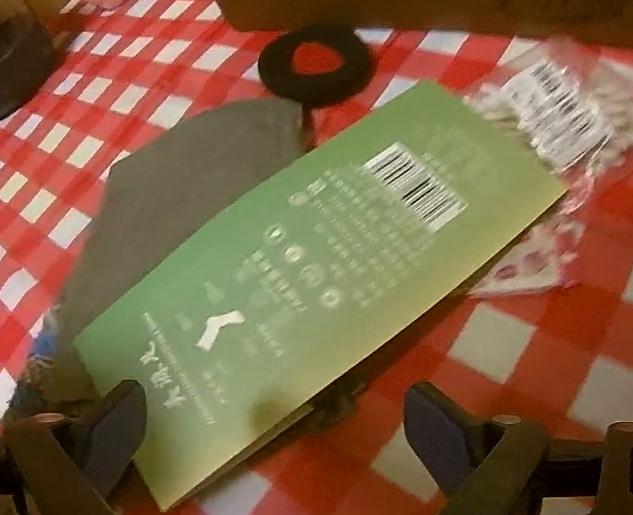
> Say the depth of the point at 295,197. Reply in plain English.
The distance between the lens and the point at 295,197 is 24.7 cm.
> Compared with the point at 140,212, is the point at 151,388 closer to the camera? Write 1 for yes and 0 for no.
1
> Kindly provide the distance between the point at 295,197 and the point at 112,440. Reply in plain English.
The point at 112,440 lies at a distance from the point at 295,197 of about 15.7 cm.
